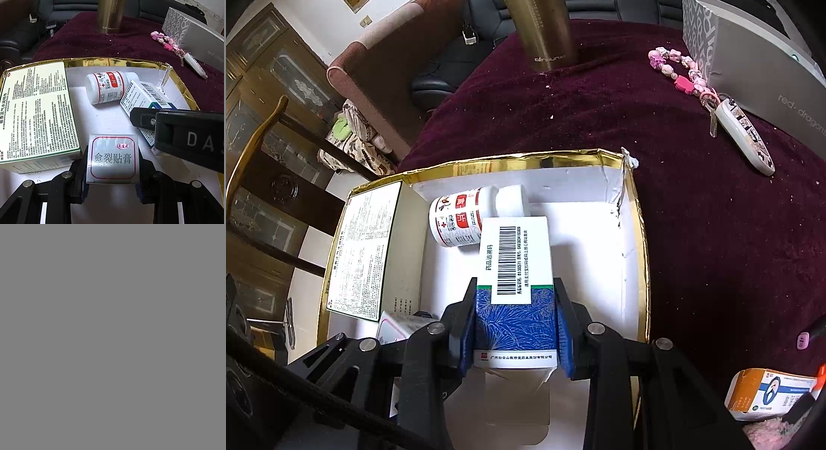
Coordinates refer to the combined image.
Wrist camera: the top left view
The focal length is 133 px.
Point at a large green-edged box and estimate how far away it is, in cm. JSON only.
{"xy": [34, 110], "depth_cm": 9.3}
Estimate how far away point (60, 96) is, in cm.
10.5
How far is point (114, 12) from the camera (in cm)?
24.2
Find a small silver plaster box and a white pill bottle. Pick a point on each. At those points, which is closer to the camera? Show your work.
Small silver plaster box: at (113, 158), depth ≈ 7.5 cm
White pill bottle: at (108, 86), depth ≈ 13.6 cm
Compare the depths: 7.5 < 13.6
Answer: small silver plaster box
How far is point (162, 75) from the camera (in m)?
0.186
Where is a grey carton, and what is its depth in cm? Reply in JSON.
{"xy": [201, 45], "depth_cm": 25.2}
